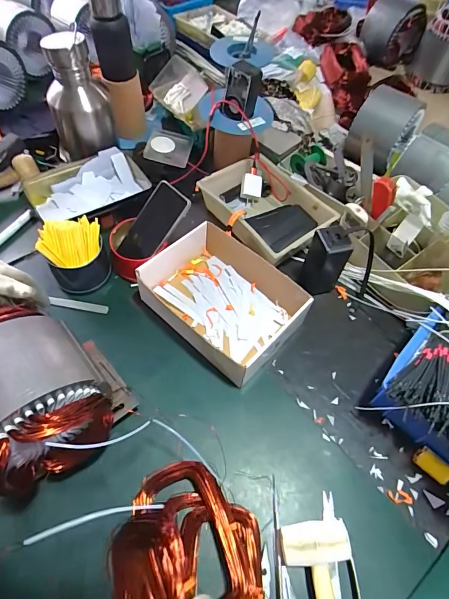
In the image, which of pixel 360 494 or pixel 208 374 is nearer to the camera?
pixel 360 494

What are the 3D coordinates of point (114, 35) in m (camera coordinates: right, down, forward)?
(-0.216, -0.519, 0.715)

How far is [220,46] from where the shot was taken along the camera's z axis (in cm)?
89.7

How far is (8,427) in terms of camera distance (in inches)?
13.73

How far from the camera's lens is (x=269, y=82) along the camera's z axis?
2.842ft

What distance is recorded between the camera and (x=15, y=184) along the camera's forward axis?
2.471 feet

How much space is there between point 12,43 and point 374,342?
1086 mm

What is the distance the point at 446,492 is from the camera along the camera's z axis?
1.683 feet

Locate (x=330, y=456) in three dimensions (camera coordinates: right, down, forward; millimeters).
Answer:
(154, 229, 529)

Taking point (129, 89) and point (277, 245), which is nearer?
point (277, 245)

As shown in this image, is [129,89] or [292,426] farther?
[129,89]

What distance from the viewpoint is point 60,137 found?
78.5cm

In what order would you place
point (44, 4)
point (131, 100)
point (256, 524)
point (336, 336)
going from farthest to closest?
point (44, 4) → point (131, 100) → point (336, 336) → point (256, 524)

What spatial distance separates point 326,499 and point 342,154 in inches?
29.25

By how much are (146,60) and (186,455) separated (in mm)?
917

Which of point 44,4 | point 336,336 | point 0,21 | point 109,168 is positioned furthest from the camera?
point 44,4

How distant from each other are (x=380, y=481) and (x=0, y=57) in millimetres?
1151

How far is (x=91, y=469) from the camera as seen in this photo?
1.640ft

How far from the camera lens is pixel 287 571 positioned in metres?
0.455

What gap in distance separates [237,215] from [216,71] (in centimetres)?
59.9

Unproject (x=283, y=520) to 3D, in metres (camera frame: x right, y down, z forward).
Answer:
(0.078, 0.291, 0.480)

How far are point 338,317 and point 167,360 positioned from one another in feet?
1.043

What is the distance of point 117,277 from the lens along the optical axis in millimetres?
675
